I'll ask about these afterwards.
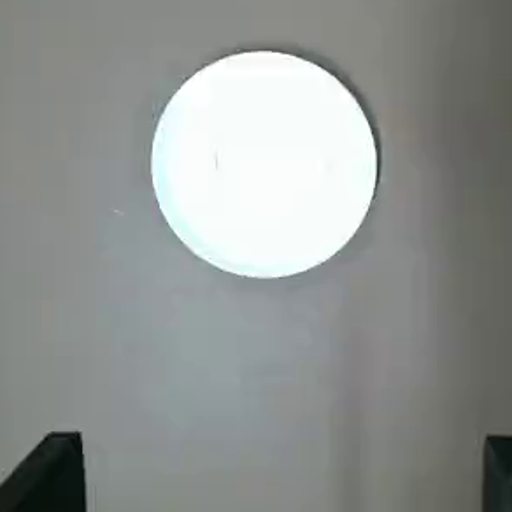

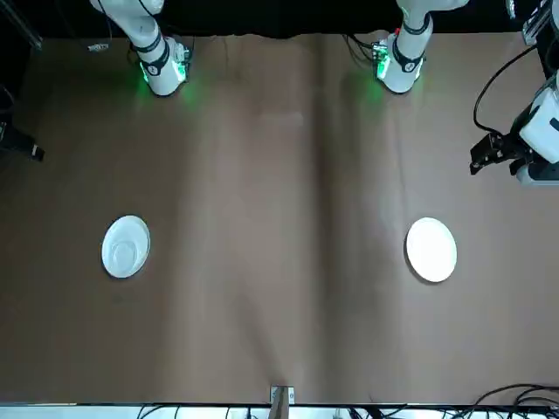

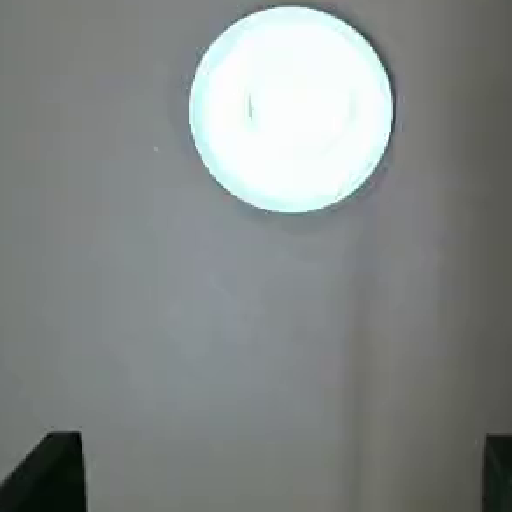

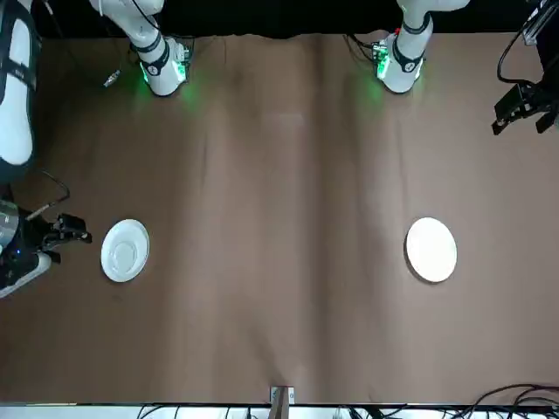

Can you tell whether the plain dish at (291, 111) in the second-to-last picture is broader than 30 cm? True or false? false
